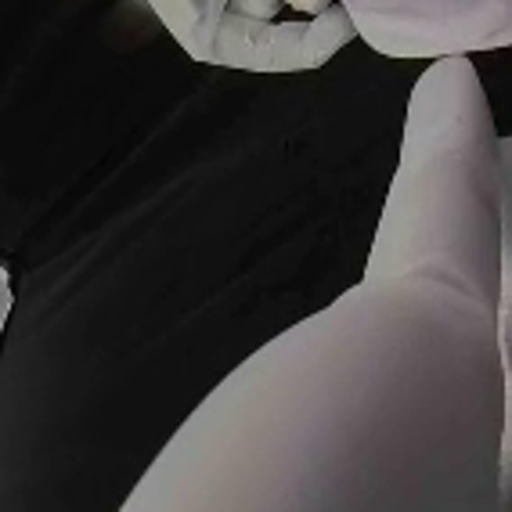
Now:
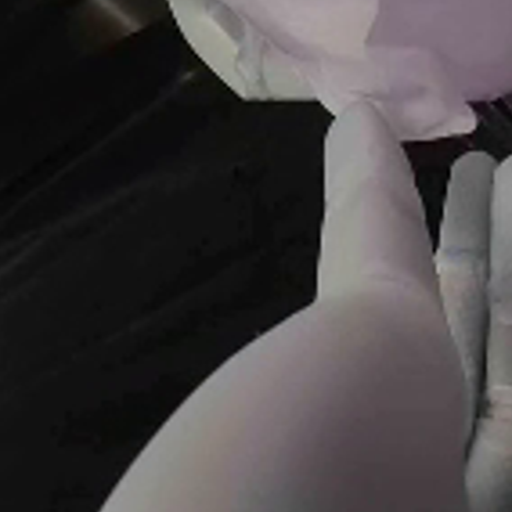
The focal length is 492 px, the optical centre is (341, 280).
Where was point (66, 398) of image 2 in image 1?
[140, 391]
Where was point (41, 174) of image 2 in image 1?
[97, 176]
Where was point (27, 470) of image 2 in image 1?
[106, 467]
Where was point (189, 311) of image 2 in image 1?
[255, 289]
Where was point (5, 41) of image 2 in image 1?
[47, 52]
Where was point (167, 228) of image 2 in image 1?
[227, 210]
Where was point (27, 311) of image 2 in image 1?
[95, 312]
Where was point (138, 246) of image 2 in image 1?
[200, 232]
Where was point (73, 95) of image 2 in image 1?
[121, 93]
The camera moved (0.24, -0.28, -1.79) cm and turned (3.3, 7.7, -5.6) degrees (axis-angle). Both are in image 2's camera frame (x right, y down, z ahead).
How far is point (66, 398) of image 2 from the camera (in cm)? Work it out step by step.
Same point in image 1: (140, 391)
Lens distortion: too large to triangulate
Estimated depth ~ 78.3 cm
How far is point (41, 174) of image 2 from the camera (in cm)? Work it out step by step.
Same point in image 1: (97, 176)
Lens distortion: too large to triangulate
Estimated depth ~ 122.7 cm
